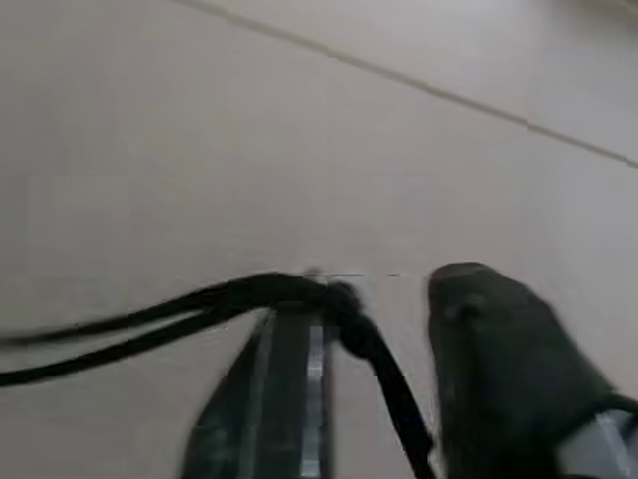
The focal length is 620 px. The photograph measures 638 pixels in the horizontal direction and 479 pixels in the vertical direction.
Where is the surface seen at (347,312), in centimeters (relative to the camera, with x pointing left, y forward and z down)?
(-0.4, 8.8, 1.0)

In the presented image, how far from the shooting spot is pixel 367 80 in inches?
8.39

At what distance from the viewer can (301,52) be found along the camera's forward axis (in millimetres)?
212

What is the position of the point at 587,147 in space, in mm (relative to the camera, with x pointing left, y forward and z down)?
(-99, 226, -34)

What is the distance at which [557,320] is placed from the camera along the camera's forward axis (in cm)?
7.5

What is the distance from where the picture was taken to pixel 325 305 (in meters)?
0.084

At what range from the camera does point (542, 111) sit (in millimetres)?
231

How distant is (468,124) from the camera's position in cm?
21.4

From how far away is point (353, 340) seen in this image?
0.309 ft

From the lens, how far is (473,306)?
0.079m

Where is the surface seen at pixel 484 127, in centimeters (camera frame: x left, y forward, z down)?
(-5.8, 21.6, -3.9)

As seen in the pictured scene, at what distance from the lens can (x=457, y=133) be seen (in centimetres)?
21.0
